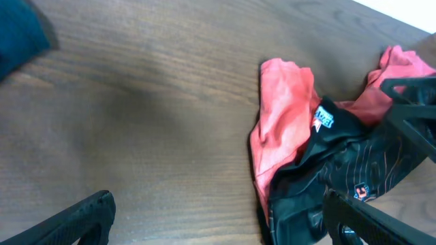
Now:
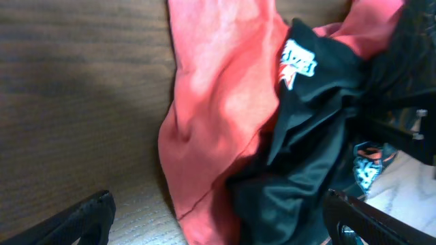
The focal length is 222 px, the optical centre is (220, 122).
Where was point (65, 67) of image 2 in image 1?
[207, 89]
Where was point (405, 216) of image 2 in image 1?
hidden
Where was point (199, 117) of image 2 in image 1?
[259, 125]
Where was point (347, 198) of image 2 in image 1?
on the gripper
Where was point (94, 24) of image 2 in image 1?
[220, 73]
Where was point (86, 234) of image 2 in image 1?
on the gripper
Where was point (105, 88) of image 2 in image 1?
[220, 102]
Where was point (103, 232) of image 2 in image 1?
on the gripper
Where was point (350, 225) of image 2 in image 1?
on the gripper
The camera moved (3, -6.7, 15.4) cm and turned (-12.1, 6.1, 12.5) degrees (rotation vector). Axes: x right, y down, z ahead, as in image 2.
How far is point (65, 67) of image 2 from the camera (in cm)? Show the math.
Same point in image 1: (207, 89)
Lens distortion: small
Corrected for the turn = (207, 89) rotated by (12.1, -6.1, -12.5) degrees = (169, 45)
Shift in x = 169 - 65 = 104 px
Pixels from centre = 169 - 220 = -51 px
Depth = (focal length * move right - pixels from centre * move ahead) / shift = (222 * 3 - (-51) * 15.4) / 104 = (666 - (-785.4)) / 104 = 1451.4 / 104 = 14.0 cm
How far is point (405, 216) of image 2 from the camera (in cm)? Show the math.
Same point in image 1: hidden, so can't triangulate
Depth by eye ≈ 26.3 cm
